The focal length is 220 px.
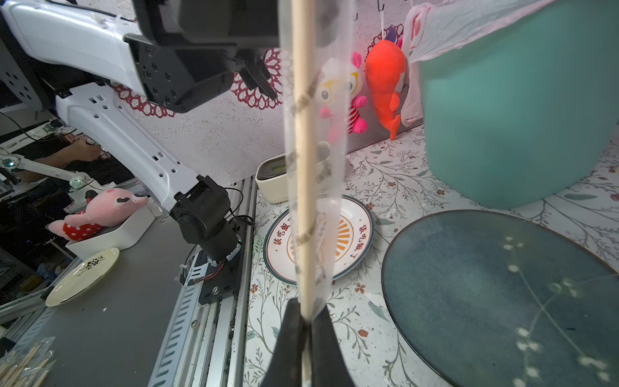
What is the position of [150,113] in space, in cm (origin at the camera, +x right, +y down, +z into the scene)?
(-43.0, -19.4, 59.3)

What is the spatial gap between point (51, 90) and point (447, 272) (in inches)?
21.39

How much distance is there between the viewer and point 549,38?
203 mm

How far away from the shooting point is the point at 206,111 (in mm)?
611

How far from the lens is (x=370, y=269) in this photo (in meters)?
0.320

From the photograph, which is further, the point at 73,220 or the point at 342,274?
the point at 73,220

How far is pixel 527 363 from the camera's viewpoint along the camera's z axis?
18.9 cm

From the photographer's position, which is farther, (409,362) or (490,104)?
(490,104)

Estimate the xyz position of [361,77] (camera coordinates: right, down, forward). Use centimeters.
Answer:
(13.5, -25.9, 53.8)

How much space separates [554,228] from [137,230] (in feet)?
2.854

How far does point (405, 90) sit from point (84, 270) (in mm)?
947

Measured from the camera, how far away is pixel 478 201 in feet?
1.133

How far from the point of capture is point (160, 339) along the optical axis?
0.339 m

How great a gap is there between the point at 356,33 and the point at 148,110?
1.921ft

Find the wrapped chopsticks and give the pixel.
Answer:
[303, 167]

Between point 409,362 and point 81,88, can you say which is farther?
point 81,88

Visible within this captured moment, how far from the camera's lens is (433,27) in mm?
267

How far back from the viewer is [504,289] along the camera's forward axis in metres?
0.240
